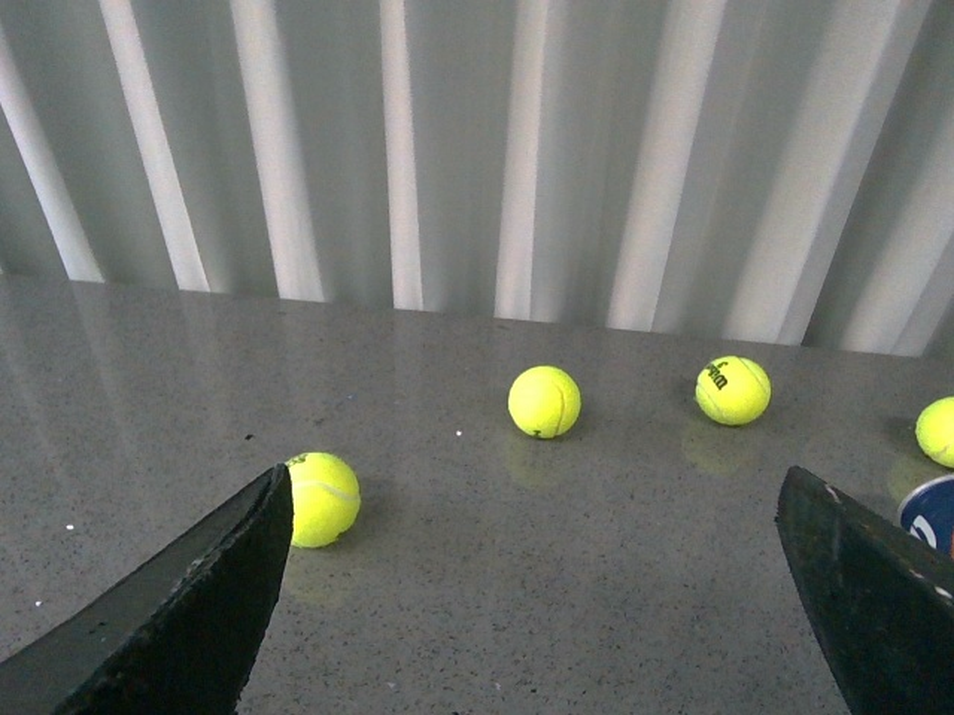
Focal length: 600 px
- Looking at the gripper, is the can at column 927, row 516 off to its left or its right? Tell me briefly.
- Measured against the claw, the can at column 927, row 516 lies right.
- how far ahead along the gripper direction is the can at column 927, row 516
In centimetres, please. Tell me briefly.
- The axial distance from the jaws to the can at column 927, row 516 is 20.6 centimetres.
